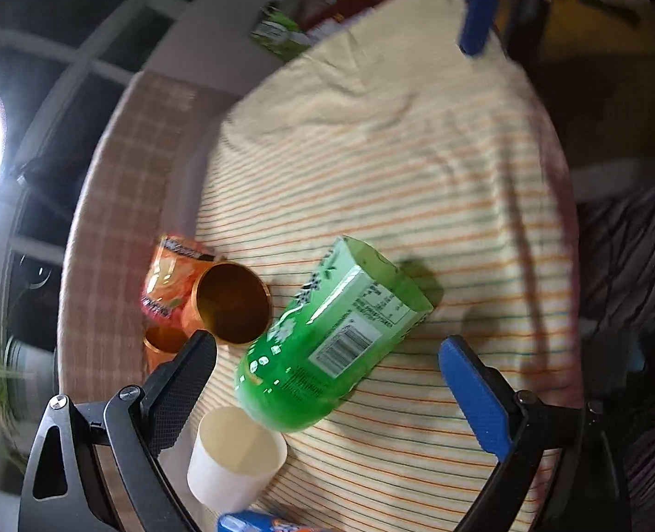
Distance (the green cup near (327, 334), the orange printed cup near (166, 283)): 22.1 cm
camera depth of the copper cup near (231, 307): 25.4 cm
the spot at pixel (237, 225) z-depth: 31.4 cm
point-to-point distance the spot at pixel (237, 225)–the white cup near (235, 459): 24.3 cm
